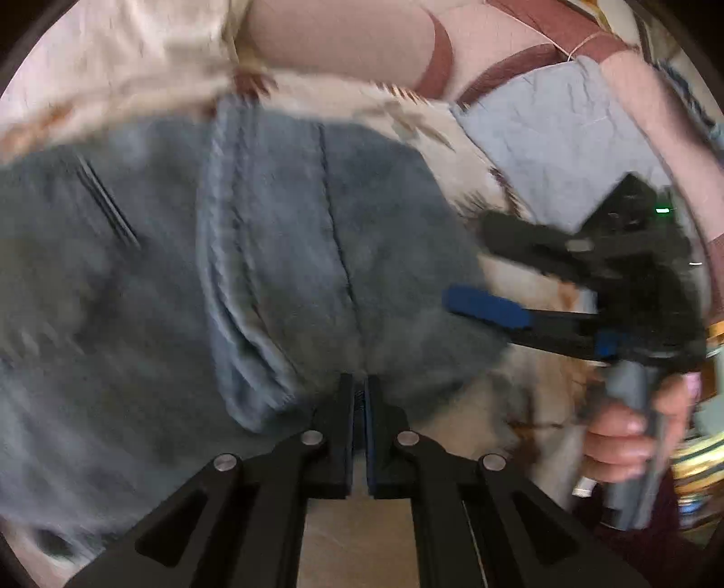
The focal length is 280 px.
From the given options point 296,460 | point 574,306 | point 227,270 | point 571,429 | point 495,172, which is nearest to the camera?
point 296,460

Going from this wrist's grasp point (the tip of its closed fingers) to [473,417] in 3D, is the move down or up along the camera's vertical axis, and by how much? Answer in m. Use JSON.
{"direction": "down", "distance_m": 0.034}

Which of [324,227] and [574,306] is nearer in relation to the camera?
[324,227]

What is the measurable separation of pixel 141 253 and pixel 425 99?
53.2cm

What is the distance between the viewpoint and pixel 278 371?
103 mm

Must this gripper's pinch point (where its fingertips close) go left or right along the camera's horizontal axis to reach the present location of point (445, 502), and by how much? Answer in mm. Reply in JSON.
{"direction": "right", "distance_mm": 20}

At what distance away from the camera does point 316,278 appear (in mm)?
130

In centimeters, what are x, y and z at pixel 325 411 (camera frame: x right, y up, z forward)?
(-1.1, -3.5, 9.1)

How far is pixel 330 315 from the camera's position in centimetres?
12.7

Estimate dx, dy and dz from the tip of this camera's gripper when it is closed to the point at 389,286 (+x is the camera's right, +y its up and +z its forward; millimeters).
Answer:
(18, 48, 17)

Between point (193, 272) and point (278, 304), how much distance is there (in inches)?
1.66

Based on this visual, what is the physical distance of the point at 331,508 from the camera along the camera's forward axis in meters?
0.10

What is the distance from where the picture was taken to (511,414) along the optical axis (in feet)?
0.57

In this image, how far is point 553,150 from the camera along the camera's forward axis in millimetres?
337

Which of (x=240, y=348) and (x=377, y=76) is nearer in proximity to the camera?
(x=240, y=348)

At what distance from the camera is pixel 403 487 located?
0.06 metres

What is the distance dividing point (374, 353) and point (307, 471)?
70 mm

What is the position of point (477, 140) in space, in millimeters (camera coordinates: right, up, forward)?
(221, 314, 409)

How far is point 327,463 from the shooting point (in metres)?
0.07

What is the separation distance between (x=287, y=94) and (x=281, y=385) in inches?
11.19

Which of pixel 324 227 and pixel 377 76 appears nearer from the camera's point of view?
pixel 324 227

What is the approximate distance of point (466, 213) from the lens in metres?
0.26

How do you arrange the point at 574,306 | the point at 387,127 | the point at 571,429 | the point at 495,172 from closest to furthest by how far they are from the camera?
the point at 571,429, the point at 387,127, the point at 574,306, the point at 495,172

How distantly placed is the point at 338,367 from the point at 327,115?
0.824ft

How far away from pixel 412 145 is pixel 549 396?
30.3 centimetres

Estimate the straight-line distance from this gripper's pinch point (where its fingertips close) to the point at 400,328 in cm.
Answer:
3.6

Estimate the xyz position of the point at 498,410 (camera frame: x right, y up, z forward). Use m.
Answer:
(0.101, -0.071, 0.172)
